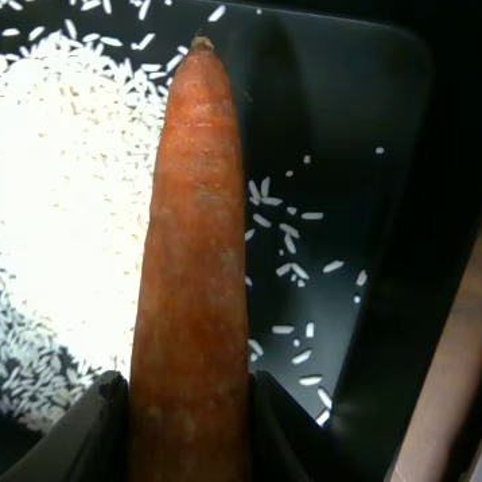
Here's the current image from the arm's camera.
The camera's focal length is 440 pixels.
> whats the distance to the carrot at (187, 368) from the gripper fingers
About 0.7 inches
